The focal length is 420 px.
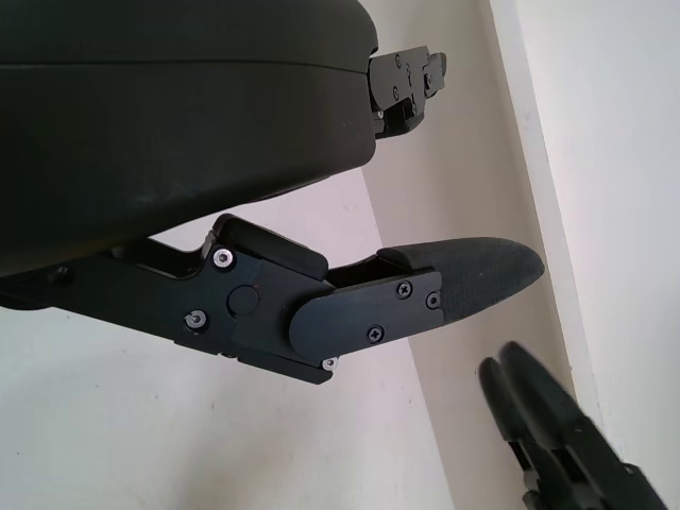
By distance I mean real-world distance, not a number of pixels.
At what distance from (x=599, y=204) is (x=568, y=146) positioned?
0.071 metres

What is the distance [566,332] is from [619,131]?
217 mm

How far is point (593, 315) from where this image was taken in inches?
18.06

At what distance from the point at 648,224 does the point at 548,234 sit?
120 mm

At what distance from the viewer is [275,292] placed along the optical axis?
85 mm

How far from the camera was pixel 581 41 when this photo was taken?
42.2cm

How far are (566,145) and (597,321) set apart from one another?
197 millimetres

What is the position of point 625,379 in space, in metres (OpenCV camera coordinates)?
(0.322, 0.145, 0.465)

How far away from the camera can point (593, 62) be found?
16.69 inches

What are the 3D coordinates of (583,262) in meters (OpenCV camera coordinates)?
(0.267, 0.013, 0.452)

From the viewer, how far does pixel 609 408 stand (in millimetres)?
471

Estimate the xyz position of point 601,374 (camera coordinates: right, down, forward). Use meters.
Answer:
(0.297, 0.140, 0.467)

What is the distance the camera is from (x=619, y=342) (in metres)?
0.460

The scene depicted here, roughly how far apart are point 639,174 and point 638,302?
138 mm

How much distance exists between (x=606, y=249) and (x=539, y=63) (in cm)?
21.0

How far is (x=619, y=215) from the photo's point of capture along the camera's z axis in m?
0.442

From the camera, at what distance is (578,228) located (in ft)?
1.469

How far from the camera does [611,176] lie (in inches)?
17.23
